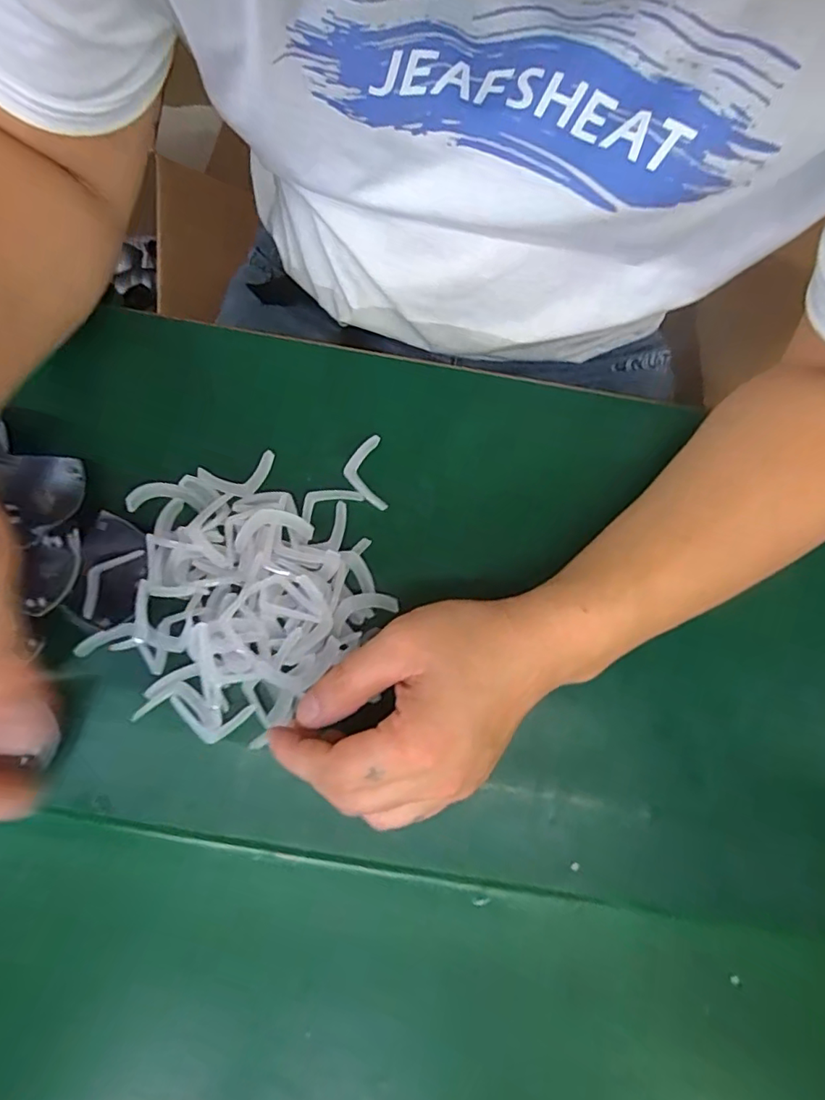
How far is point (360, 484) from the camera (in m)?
0.35
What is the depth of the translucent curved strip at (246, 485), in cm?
34.6
